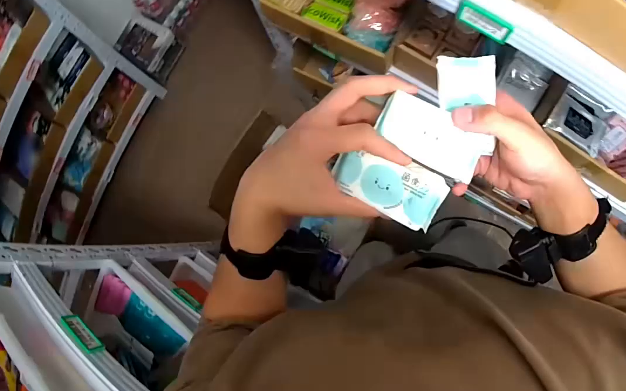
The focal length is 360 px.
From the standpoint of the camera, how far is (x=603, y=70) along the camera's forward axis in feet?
1.02

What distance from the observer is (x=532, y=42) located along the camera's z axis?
0.34 metres

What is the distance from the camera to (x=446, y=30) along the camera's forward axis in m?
0.63

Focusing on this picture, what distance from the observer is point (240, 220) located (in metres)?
0.34

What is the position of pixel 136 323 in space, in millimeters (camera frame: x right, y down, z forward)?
(-390, 282, 675)

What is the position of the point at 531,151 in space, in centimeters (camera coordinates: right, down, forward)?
(16.7, -3.0, 24.1)

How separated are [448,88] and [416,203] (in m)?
0.10

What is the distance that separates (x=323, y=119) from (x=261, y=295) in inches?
7.79

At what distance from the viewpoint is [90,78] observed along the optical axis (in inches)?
47.89

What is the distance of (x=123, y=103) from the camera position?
5.056 feet

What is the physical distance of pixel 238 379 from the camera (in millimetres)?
247

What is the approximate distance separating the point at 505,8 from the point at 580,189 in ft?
0.76

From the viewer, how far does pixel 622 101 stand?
31.9 centimetres

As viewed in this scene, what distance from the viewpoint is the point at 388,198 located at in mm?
287

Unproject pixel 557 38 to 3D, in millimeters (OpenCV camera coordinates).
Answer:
(281, -179, 320)
